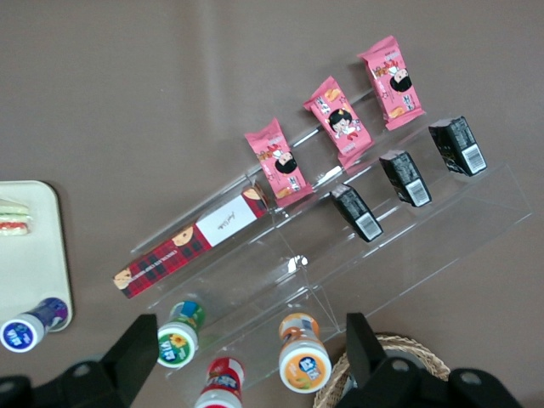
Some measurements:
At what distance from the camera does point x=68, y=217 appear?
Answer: about 55.2 centimetres
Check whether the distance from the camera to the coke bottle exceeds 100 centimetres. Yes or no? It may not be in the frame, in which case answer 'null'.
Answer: null
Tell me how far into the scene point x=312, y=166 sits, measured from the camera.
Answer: about 54.3 centimetres
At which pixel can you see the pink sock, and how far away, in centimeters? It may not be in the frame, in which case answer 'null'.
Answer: null
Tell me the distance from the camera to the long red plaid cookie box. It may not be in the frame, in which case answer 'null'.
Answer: about 44.8 centimetres
